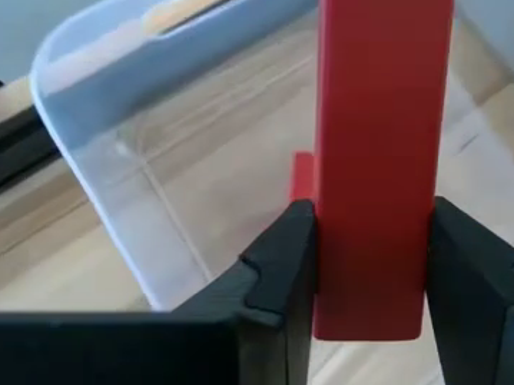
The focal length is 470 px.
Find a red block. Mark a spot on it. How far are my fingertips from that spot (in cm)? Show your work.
Where the fingertips would meet: pixel (369, 224), depth ≈ 11.0 cm
Red block: pixel (385, 23), depth ≈ 8.7 cm
Forward = object depth - fingertip depth = 8.7 - 11.0 = -2.3 cm
Right of the fingertips ≈ 0.1 cm
Down from the fingertips ≈ -4.2 cm
Distance = √(forward² + right² + down²) = √((-2.3)² + 0.1² + (-4.2)²) = 4.8 cm
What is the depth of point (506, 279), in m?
0.070
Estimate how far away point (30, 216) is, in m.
0.209
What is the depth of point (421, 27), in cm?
8.7
